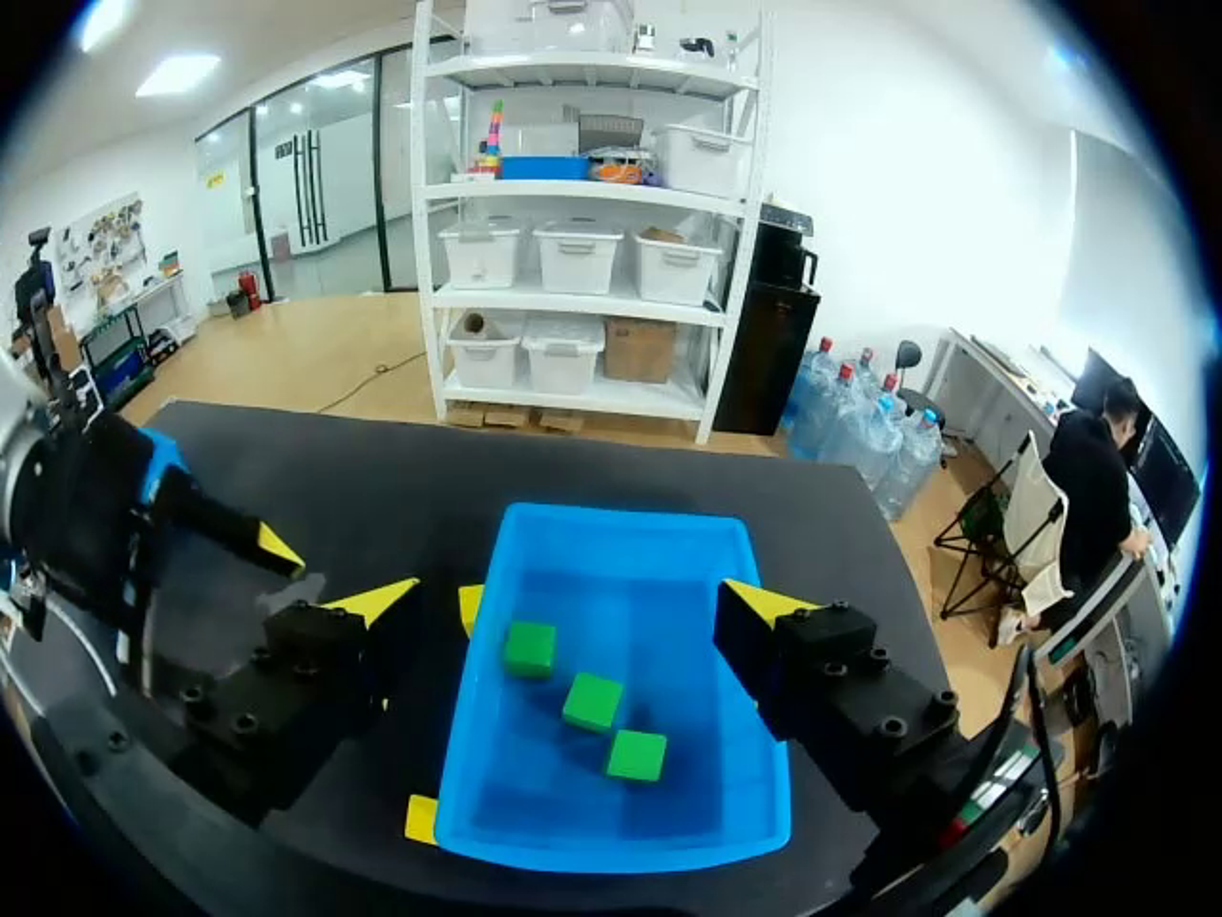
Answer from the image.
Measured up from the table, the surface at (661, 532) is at 6.5 centimeters.
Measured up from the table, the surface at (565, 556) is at 2.9 centimeters.
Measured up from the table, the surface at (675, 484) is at 0.0 centimeters.
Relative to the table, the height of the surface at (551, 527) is 6.1 centimeters.
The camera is 27.9 centimeters above the table.
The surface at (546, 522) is 6.6 centimeters above the table.
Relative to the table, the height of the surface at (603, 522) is 7.0 centimeters.
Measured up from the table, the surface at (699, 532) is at 6.7 centimeters.
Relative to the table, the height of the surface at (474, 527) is 0.0 centimeters.
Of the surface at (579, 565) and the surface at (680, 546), the surface at (680, 546) is higher.
